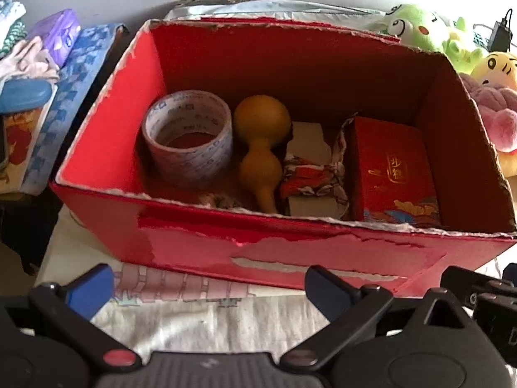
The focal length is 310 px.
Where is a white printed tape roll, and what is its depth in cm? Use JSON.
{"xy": [185, 112], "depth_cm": 31.6}
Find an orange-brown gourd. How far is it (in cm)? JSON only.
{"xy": [261, 118], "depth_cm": 28.1}
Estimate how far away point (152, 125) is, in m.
0.296
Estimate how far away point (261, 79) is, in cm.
28.9
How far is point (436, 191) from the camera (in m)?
0.235
